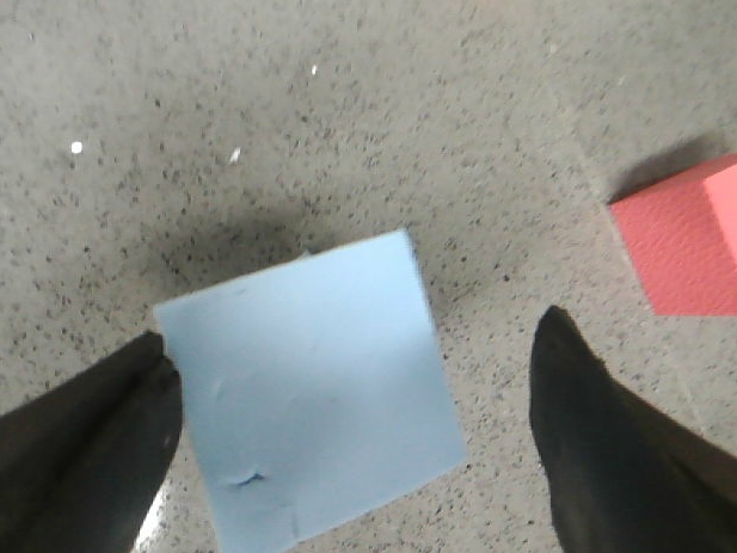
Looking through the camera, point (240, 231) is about 249 millimetres away.
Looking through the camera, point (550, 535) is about 275 millimetres away.
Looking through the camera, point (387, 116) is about 268 millimetres away.
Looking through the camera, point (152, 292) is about 239 millimetres away.
